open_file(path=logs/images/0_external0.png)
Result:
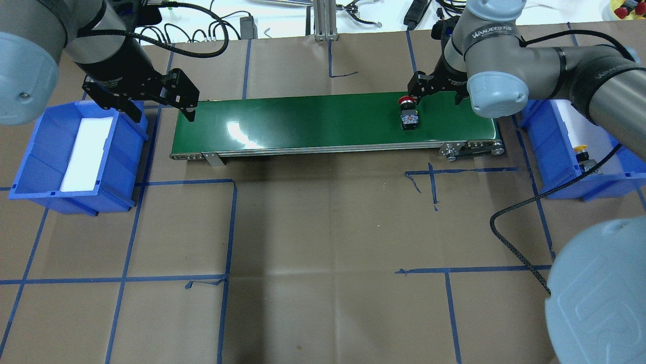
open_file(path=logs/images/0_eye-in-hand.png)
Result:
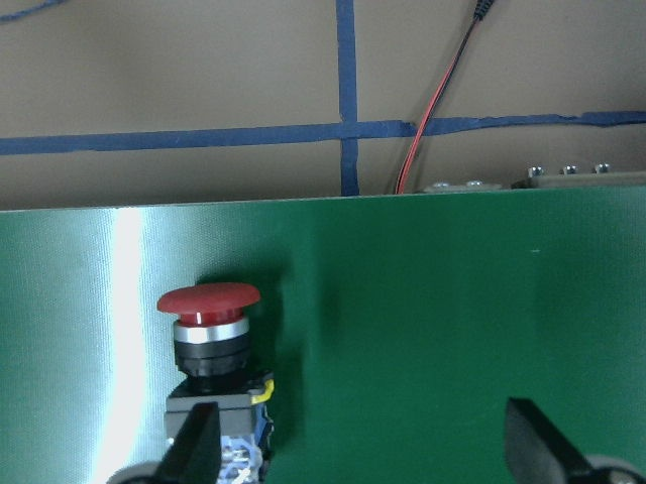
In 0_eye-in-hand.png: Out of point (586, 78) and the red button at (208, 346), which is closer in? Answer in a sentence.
The red button at (208, 346) is closest.
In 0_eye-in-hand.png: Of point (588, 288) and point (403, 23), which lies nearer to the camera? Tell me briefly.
Point (588, 288).
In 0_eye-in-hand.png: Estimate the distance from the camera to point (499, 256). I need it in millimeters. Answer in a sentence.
The depth is 197 millimeters.
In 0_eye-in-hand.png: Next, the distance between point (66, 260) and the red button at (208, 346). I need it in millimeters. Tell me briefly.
Estimated: 80 millimeters.
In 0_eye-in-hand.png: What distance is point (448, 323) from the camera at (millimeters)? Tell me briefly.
Roughly 199 millimeters from the viewpoint.
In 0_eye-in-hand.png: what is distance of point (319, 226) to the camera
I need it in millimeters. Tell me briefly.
About 200 millimeters.
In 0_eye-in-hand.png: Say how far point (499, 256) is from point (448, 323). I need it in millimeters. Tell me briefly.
Best guess: 35 millimeters.
